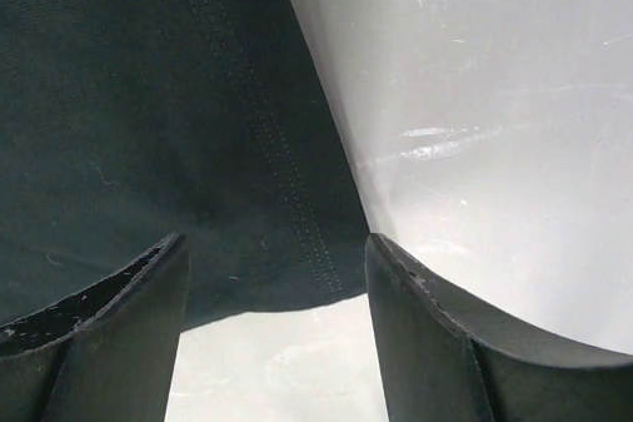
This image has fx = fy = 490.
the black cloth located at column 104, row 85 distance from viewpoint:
13 centimetres
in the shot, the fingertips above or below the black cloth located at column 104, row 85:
below
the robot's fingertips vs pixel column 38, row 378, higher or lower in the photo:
higher
